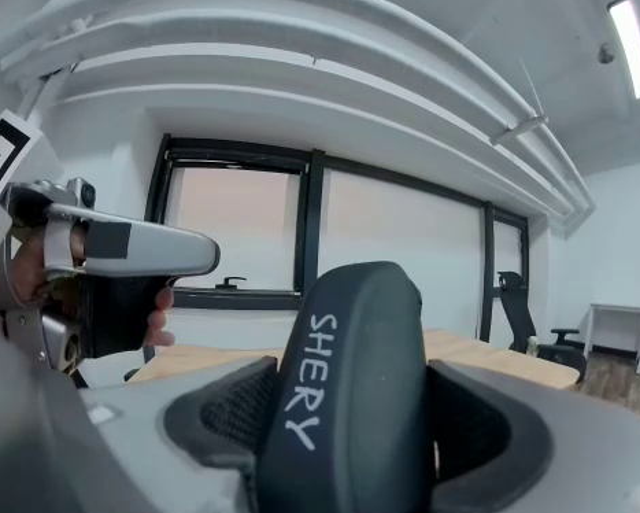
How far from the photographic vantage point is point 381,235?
1395 mm

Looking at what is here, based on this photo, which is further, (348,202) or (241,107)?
(348,202)

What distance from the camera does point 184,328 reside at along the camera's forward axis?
3.499ft

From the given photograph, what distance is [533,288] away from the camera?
1.687 meters

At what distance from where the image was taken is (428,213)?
4.964 ft

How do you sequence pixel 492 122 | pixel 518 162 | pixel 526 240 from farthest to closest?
pixel 526 240, pixel 518 162, pixel 492 122

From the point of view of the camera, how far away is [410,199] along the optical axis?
4.833 feet

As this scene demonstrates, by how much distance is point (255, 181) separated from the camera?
3.952 feet

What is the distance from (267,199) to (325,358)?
125.1 centimetres

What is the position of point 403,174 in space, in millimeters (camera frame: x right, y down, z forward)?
(613, -618, 1407)

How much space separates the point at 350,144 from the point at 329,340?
4.182ft

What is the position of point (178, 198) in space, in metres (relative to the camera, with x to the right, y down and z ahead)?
(-0.837, -0.339, 1.108)

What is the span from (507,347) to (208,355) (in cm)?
287.9

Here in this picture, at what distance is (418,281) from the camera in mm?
1467

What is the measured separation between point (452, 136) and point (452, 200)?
0.629 m

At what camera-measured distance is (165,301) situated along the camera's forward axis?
0.130m

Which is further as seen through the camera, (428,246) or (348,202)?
(428,246)

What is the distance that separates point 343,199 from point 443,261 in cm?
99.5

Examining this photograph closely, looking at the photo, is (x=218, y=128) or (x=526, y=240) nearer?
(x=218, y=128)

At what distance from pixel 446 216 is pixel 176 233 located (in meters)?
1.890

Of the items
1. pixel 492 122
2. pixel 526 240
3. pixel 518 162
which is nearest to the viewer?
pixel 492 122

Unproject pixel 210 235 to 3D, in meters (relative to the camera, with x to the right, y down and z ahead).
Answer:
(-0.633, -0.122, 1.148)

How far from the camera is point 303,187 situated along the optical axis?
1.223m
